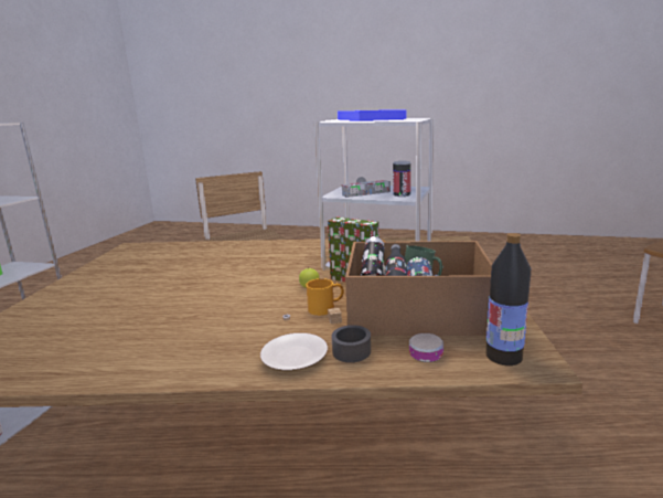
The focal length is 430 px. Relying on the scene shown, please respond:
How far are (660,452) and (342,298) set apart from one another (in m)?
1.336

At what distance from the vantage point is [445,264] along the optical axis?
4.503 feet

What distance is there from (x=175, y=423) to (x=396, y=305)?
125.7 cm

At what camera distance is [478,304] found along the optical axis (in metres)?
1.091

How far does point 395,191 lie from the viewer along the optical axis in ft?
4.960

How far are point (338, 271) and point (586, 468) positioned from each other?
1135mm

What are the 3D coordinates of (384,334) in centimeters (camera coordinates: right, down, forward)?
(14.6, 23.0, 115.1)

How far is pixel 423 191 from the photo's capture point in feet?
5.215

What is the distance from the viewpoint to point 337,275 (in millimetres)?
1524

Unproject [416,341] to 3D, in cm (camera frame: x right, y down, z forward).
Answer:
(21.2, 23.0, 104.7)

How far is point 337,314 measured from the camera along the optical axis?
4.019 ft

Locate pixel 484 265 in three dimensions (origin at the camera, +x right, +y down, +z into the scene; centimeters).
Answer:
(44.8, 5.0, 120.8)

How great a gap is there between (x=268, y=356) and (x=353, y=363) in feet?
0.688

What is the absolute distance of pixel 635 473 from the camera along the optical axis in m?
1.434

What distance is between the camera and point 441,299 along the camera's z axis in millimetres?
1099

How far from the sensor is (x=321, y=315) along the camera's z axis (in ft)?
4.221
